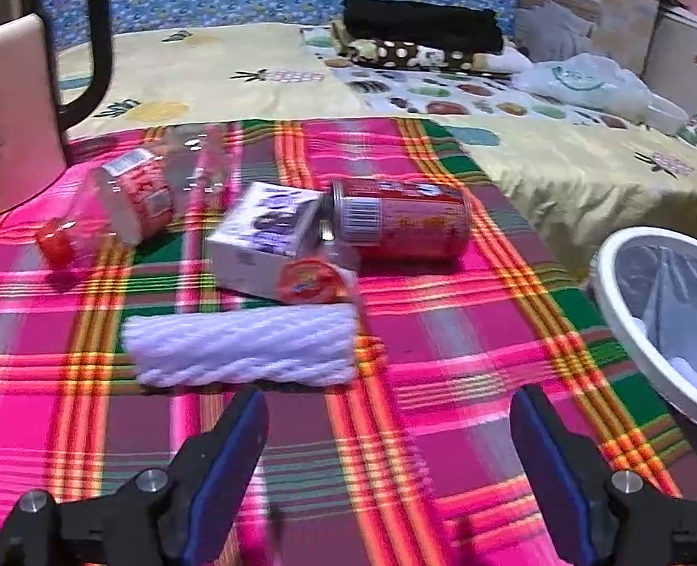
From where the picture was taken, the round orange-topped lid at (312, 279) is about 0.224m away.
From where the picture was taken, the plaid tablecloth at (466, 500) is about 0.170m away.
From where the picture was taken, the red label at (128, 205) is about 0.250m away.
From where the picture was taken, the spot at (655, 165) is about 0.725m away.
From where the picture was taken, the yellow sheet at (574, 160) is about 0.670m away.
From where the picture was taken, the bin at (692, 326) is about 0.368m away.
